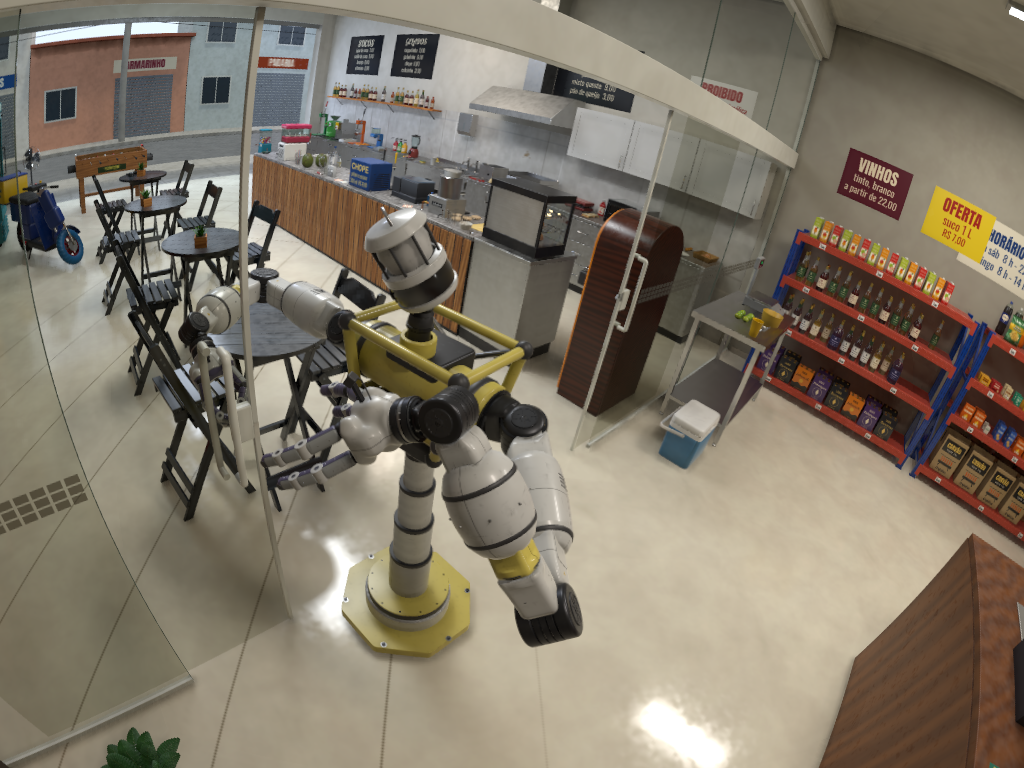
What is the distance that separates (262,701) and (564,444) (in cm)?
239.7

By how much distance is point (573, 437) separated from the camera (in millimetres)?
3456

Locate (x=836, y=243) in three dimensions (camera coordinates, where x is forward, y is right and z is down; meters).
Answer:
(3.911, 2.980, -1.290)

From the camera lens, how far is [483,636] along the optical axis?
2039mm

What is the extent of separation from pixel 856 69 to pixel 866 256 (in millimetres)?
1918

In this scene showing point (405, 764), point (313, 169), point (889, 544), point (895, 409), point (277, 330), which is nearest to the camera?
point (405, 764)

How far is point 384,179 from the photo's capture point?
4887 millimetres

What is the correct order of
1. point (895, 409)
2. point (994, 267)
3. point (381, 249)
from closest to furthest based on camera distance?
point (381, 249)
point (994, 267)
point (895, 409)

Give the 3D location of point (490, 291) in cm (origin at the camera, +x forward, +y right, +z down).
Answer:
(401.1, -17.1, -73.6)

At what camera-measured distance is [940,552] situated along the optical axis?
294.3 cm

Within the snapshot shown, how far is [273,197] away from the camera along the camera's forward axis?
6165 millimetres

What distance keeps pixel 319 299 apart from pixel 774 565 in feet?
9.313

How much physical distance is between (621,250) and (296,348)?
2.128m

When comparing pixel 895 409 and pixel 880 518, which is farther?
pixel 895 409

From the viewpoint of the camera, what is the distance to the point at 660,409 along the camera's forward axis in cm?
392.1

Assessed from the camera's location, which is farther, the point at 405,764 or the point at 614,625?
the point at 614,625

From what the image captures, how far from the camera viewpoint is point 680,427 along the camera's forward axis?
3289 millimetres

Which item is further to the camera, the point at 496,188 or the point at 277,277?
the point at 496,188

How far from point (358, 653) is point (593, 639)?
3.425ft

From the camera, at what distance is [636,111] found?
5.288m

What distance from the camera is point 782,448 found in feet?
12.646

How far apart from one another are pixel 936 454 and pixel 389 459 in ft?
15.970

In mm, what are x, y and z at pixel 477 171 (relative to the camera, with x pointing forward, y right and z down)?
(7122, -512, -3155)
